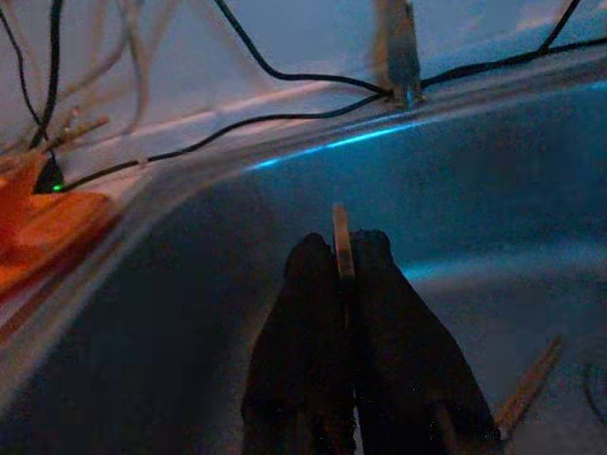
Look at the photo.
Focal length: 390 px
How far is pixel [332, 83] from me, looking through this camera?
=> About 40.1 centimeters.
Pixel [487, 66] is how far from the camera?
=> About 39.3 centimeters.
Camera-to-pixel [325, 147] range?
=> About 35.2 centimeters.
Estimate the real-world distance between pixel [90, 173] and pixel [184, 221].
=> About 21.5 centimeters.
